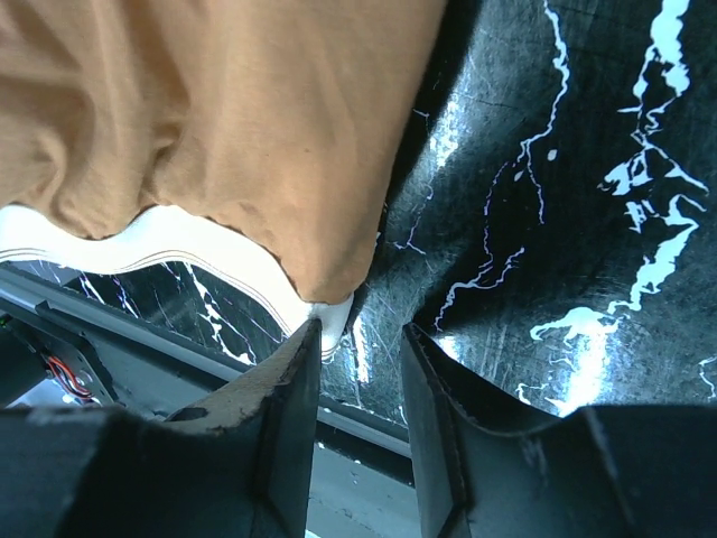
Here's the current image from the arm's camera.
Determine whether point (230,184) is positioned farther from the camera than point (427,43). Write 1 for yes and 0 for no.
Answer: 1
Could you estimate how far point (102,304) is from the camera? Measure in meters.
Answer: 0.281m
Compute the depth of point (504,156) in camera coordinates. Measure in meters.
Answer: 0.102m
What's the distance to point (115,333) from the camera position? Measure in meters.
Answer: 0.318m
